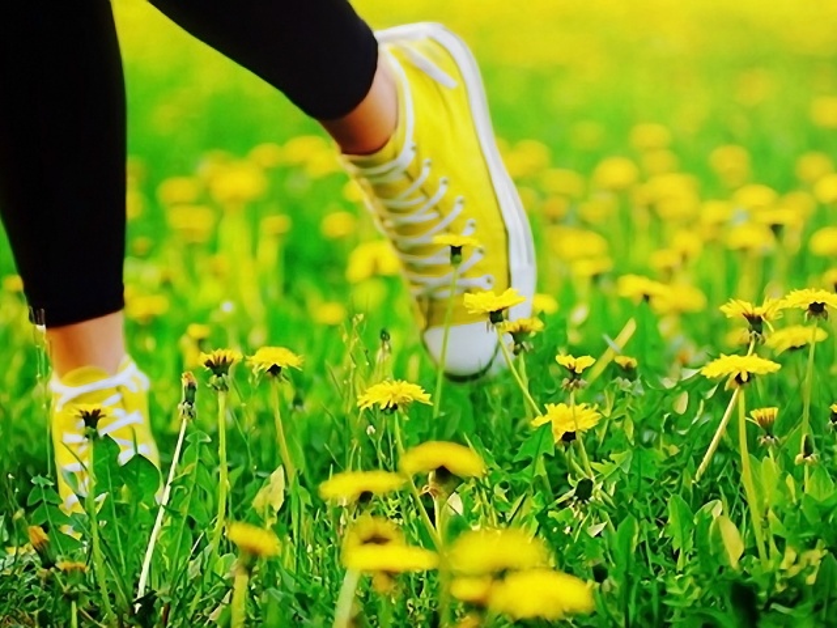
Query: What would you say the width of the yellow sneaker near x=447, y=194 is? (Unit: inches) A rough figure will do.
Result: about 4 inches
Query: Which of the two, the dandelion flower near x=542, y=595 or the flower stem near x=160, y=512, is bigger when measured along its longest axis?
Result: the flower stem
Query: What's the depth to the flower stem near x=160, y=512? (Unit: inches) A rough figure will do.
Result: about 43 inches
